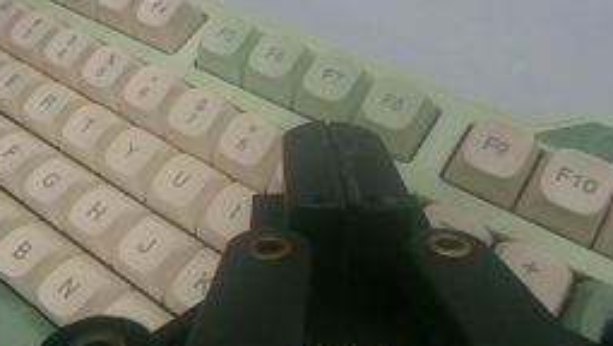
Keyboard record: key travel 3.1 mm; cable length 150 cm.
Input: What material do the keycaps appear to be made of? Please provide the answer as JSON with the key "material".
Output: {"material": "plastic"}
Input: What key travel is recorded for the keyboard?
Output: The recorded key travel is 3.1 mm.
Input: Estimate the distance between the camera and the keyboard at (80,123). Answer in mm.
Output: About 153 millimeters.
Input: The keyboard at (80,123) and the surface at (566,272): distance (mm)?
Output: Roughly 133 millimeters.
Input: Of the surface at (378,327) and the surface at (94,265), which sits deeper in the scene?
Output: The surface at (94,265) is further away.
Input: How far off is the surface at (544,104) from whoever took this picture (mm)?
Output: Depth: 182 millimeters.
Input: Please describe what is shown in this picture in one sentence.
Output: A closed black gripper is positioned over a keyboard with cream and pale green keys set in a light green case.
